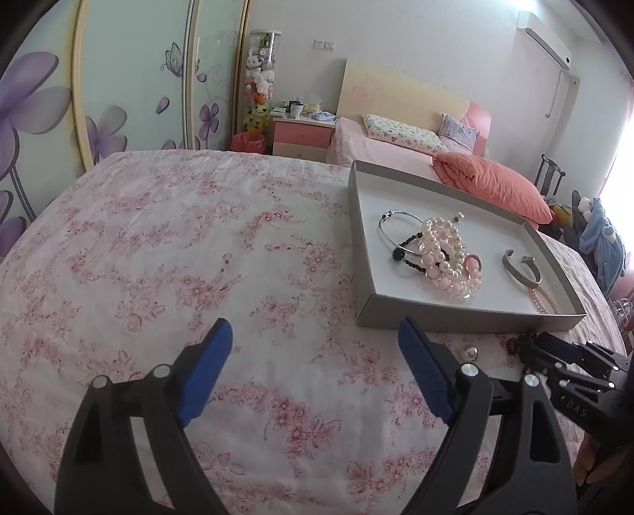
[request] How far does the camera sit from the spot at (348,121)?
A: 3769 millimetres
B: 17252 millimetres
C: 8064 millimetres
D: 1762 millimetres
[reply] D
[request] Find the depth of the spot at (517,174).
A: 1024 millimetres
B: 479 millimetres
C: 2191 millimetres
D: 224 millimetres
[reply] A
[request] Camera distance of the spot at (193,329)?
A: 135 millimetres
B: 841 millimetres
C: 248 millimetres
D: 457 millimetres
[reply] A
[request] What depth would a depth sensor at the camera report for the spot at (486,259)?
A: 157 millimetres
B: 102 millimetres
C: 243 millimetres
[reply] C
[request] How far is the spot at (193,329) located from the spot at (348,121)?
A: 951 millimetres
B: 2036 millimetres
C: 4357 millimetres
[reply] B
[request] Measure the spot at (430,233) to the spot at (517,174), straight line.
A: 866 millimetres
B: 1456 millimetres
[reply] B
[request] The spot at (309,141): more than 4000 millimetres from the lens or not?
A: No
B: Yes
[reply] A
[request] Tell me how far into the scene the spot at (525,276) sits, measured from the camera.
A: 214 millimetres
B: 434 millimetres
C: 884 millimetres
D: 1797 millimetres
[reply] A
